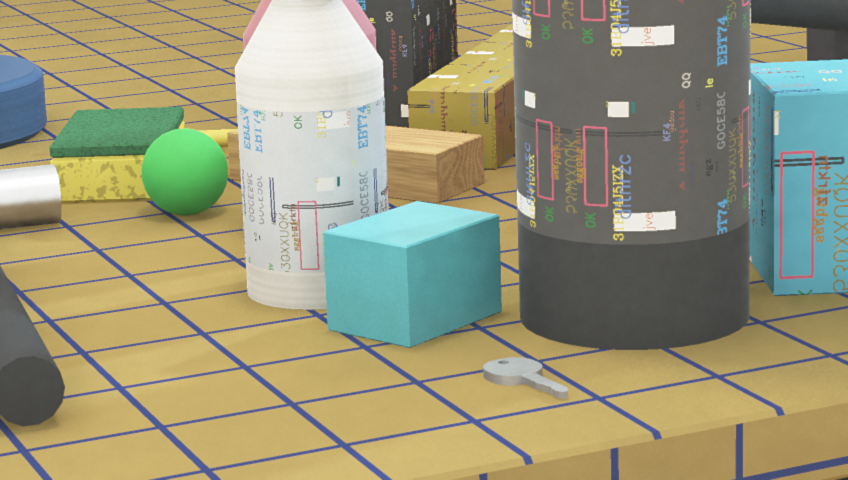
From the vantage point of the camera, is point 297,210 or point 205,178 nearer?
point 297,210

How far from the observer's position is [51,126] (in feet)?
4.154

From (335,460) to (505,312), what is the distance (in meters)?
0.170

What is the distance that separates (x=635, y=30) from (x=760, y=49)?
0.623m

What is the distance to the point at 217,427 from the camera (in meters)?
0.776

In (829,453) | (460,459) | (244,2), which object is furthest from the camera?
(244,2)

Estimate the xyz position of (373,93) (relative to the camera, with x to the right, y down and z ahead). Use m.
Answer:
(-0.020, -0.057, 0.900)

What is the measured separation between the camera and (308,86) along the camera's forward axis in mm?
884

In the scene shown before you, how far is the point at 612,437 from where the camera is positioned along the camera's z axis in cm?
75.3

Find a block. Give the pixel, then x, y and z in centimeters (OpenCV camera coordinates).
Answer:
(412, 273), at (-0.4, 1.2, 84.8)

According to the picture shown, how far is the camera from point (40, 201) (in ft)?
3.410

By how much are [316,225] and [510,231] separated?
0.140 metres

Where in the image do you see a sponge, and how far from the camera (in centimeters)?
(108, 152), 108.3 centimeters

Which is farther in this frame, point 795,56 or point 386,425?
point 795,56

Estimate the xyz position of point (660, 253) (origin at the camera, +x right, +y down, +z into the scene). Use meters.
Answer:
(0.086, 0.005, 0.833)

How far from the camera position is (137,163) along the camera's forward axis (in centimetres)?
108.4

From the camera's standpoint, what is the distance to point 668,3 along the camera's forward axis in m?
0.810

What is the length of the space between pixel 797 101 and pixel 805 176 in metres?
0.030

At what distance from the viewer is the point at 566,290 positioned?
84.7 centimetres
